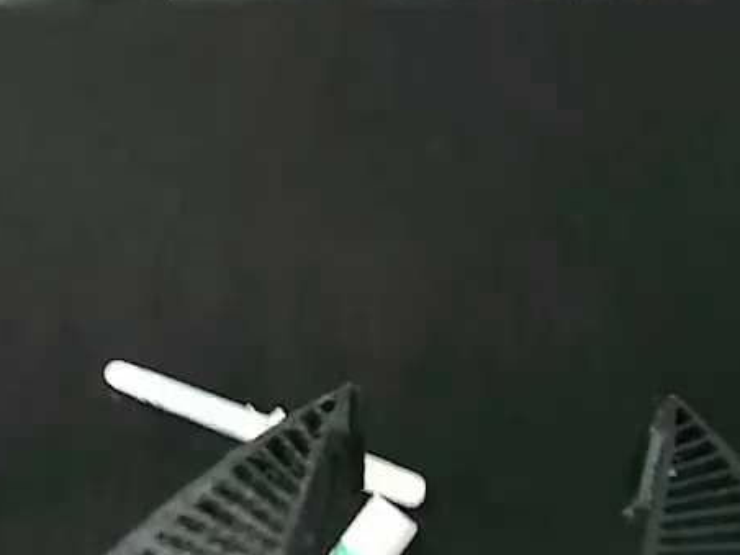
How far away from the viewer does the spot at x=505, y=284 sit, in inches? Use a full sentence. The distance between the lens and the spot at x=505, y=284 is 11.5 in.
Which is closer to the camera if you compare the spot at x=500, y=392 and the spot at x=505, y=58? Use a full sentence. Out of the spot at x=500, y=392 and the spot at x=505, y=58, closest to the camera is the spot at x=500, y=392.
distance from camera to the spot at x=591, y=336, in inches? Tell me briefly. The scene depth at the spot at x=591, y=336 is 11.0 in.
